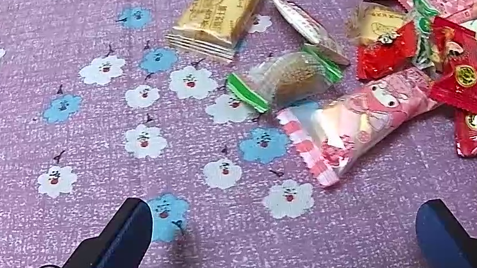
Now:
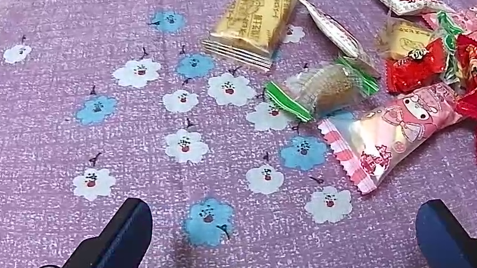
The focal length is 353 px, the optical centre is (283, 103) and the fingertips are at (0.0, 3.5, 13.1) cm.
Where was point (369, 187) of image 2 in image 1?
[330, 180]
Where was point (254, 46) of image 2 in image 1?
[216, 37]
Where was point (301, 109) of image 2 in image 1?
[260, 99]
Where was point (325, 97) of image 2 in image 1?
[285, 86]
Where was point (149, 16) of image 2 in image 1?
[117, 13]
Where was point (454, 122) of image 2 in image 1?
[429, 109]
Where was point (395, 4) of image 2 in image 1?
out of view
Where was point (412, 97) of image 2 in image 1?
[380, 84]
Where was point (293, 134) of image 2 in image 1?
[253, 126]
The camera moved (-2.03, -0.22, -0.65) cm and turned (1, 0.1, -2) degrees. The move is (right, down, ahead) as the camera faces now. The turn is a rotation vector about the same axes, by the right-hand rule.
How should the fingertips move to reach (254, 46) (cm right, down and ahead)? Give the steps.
Match in image 1: (216, 37)
Lens distortion: small
With the camera's turn undone = (216, 37) rotated by (-1, -0.1, 2) degrees = (218, 41)
Disparity in x = 218 - 254 = -36 px
Pixels from centre = 218 - 283 = -65 px
Depth = (focal length * move right - pixels from centre * move ahead) / disparity = (353 * (-2.03) - (-65) * (-0.65)) / (-36) = (-716.59 - 42.25) / (-36) = -758.84 / (-36) = 21.1 cm
Right of the camera = (x - centre x) * depth / focal length = (254 - 283) * 21.1 / 353 = -1.7 cm
Down from the camera = (y - centre y) * depth / focal length = (46 - 103) * 21.1 / 353 = -3.4 cm
From the fingertips = (right, down, depth) - fingertips = (-1.7, -3.4, 21.1) - (0.0, 3.5, 13.1) = (-1.7, -6.9, 8.0) cm
Between the fingers? no
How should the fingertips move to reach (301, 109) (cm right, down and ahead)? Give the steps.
Match in image 1: (260, 99)
Lens distortion: small
With the camera's turn undone = (260, 99) rotated by (-1, -0.1, 2) degrees = (259, 104)
Disparity in x = 259 - 301 = -42 px
Pixels from centre = 259 - 283 = -24 px
Depth = (focal length * move right - pixels from centre * move ahead) / disparity = (353 * (-2.03) - (-24) * (-0.65)) / (-42) = (-716.59 - 15.6) / (-42) = -732.19 / (-42) = 17.4 cm
Right of the camera = (x - centre x) * depth / focal length = (301 - 283) * 17.4 / 353 = 0.9 cm
Down from the camera = (y - centre y) * depth / focal length = (109 - 103) * 17.4 / 353 = 0.3 cm
From the fingertips = (right, down, depth) - fingertips = (0.9, 0.3, 17.4) - (0.0, 3.5, 13.1) = (0.9, -3.2, 4.3) cm
Between the fingers? no
